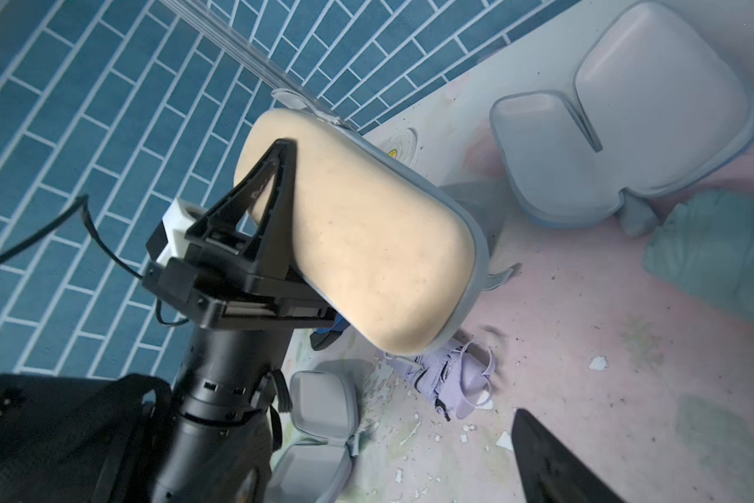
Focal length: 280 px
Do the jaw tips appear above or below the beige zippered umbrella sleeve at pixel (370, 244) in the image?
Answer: Below.
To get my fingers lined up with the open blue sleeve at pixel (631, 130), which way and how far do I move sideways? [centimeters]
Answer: Right: 22.0 cm.
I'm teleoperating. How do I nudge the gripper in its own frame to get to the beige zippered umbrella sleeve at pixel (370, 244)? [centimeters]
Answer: Left: 0.7 cm, up: 3.5 cm and forward: 5.8 cm.
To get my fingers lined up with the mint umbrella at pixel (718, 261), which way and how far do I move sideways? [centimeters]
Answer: Right: 19.1 cm.
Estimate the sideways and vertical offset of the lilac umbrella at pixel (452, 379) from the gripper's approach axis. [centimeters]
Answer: Right: 6.3 cm and down: 12.4 cm.
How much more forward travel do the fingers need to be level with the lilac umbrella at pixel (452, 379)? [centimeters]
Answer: ~12.9 cm.
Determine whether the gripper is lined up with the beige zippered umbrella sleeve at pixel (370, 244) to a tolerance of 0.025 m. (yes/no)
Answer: No.
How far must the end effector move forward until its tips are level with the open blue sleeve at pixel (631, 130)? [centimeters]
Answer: ~21.6 cm.
